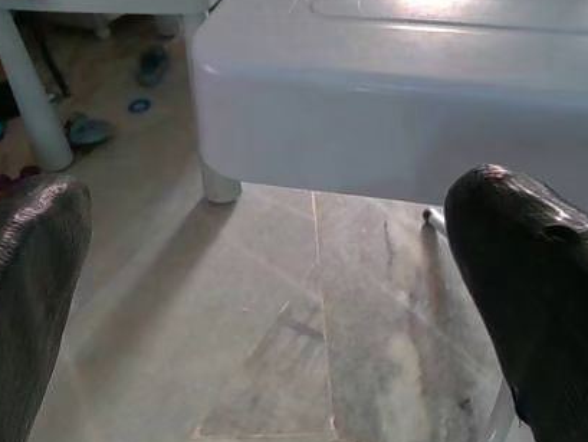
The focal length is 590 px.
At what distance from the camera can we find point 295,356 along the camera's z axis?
3.158ft

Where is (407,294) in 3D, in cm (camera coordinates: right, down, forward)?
(19.1, 12.3, 103.7)

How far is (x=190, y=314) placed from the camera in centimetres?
102.3

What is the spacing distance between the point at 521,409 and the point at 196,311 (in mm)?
971

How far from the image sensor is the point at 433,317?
1.003 metres

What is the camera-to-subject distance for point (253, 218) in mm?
1180

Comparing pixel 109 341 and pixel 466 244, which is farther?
pixel 109 341

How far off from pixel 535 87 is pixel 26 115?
4.089ft

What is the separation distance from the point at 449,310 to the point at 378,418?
22.7cm

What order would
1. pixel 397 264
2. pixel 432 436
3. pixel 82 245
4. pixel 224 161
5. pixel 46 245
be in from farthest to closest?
1. pixel 397 264
2. pixel 432 436
3. pixel 224 161
4. pixel 82 245
5. pixel 46 245

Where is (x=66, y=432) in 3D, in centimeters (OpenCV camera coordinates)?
(-34.4, 31.9, 88.6)

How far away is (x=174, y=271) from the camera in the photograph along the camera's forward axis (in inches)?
42.94

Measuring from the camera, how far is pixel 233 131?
186 mm

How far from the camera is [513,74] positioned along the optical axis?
154 millimetres

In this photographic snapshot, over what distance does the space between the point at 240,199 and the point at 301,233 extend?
0.526ft

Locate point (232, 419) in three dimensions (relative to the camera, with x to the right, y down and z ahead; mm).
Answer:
(-93, 294, 895)

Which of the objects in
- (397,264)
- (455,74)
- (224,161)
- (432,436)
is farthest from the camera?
(397,264)

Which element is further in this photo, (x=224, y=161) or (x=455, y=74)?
(x=224, y=161)

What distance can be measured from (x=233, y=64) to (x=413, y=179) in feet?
0.207

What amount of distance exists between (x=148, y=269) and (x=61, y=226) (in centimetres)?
104.4

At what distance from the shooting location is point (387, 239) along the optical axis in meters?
1.126

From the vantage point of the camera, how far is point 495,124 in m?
0.155

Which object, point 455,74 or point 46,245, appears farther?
point 455,74
